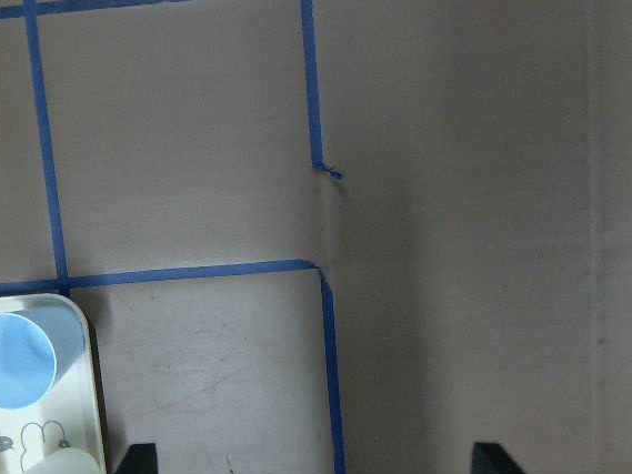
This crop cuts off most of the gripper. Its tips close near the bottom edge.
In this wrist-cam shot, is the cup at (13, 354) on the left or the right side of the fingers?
Left
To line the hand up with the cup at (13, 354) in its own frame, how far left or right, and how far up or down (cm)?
Left by 23.5cm, then down by 4.3cm
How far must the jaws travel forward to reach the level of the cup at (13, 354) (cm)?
26.8cm
